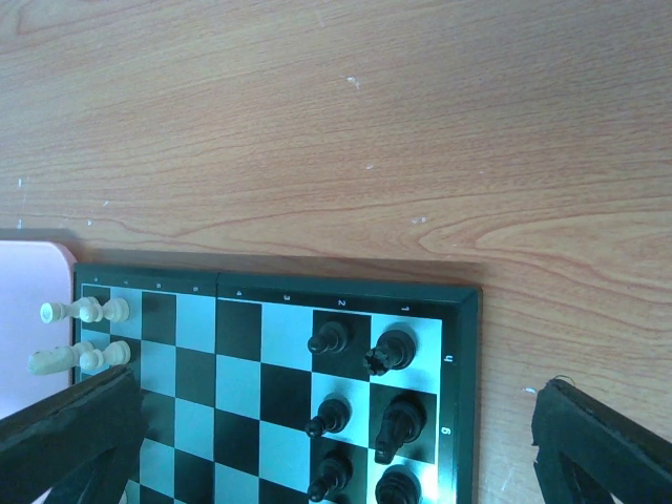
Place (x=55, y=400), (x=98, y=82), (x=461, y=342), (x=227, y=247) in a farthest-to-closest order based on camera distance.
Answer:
(x=98, y=82)
(x=227, y=247)
(x=461, y=342)
(x=55, y=400)

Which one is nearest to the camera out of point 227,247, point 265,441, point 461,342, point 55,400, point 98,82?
point 55,400

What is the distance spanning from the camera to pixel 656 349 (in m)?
0.16

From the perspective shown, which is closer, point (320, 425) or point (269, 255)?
point (320, 425)

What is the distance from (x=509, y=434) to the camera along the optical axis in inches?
7.13

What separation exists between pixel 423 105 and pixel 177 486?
0.26 metres

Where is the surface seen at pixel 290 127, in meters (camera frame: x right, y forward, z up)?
(-0.026, 0.232, 0.070)

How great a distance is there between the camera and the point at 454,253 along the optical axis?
19.2cm

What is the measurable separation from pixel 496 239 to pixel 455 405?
0.07 metres

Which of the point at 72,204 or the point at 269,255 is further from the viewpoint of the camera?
the point at 72,204

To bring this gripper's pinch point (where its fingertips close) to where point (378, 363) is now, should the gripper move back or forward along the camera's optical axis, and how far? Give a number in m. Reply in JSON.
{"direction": "forward", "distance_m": 0.070}

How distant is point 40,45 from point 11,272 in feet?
0.65

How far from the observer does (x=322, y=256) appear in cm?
22.3

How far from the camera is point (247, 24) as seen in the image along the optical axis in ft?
0.81

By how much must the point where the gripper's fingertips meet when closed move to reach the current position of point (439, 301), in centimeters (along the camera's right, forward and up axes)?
(4.4, 8.3, 1.2)

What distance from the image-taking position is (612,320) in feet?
0.54

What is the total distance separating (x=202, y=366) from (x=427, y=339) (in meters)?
0.14

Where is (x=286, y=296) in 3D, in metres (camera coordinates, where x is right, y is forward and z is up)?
(-0.026, 0.215, -0.024)

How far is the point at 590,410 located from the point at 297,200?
0.18 metres

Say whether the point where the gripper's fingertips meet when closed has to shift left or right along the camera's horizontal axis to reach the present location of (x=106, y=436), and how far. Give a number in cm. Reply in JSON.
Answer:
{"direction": "left", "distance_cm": 4.7}

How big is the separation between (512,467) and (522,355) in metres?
0.05

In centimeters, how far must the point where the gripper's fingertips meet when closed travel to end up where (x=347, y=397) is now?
11.0

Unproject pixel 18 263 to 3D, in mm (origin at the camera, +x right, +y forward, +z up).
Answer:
(-278, 356, -10)

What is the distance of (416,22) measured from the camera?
0.20m

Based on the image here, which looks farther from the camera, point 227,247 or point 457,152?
point 227,247

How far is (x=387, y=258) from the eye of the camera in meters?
0.21

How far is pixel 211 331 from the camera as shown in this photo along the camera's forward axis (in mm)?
239
